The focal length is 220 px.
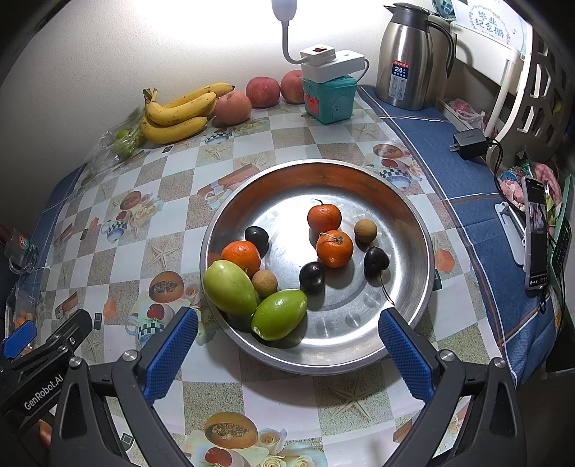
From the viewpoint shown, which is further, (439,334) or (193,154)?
(193,154)

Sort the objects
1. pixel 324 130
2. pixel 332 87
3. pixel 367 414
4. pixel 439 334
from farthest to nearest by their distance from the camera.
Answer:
1. pixel 324 130
2. pixel 332 87
3. pixel 439 334
4. pixel 367 414

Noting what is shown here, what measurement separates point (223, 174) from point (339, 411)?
33.8 cm

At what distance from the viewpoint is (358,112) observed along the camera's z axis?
373mm

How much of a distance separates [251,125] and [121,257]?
32.6 centimetres

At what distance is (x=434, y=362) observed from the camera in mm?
60

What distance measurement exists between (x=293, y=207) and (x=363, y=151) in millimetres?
157

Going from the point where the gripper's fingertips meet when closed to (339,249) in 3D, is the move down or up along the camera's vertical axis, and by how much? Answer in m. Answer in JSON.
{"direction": "up", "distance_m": 0.035}

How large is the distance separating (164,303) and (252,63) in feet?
1.707

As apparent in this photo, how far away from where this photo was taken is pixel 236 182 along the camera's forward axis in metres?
0.301

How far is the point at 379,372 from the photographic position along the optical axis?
17.0cm

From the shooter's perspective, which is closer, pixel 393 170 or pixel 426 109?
pixel 393 170

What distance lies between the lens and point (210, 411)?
6.47 inches

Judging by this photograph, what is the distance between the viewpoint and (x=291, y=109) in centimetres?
39.5

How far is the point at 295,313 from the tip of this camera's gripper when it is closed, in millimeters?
58

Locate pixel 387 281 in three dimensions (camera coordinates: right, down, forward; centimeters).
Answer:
(10.6, 3.6, 21.3)

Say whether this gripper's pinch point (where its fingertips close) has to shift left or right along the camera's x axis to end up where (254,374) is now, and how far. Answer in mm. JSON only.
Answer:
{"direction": "left", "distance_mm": 31}

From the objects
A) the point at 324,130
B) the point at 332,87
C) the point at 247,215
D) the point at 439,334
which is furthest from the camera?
the point at 324,130

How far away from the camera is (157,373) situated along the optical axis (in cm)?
6.2

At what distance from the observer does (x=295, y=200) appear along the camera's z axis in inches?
10.75

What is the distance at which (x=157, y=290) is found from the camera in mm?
235

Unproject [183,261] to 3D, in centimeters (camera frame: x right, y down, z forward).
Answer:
(-12.6, 1.8, 24.9)

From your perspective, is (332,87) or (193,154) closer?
(332,87)

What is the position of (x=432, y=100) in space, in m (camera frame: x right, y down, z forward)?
(0.417, -0.420, 0.421)

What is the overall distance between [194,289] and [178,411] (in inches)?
5.66

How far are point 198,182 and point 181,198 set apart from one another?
37 mm

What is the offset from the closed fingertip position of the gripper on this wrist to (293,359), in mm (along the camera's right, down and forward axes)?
(4, 56, 36)
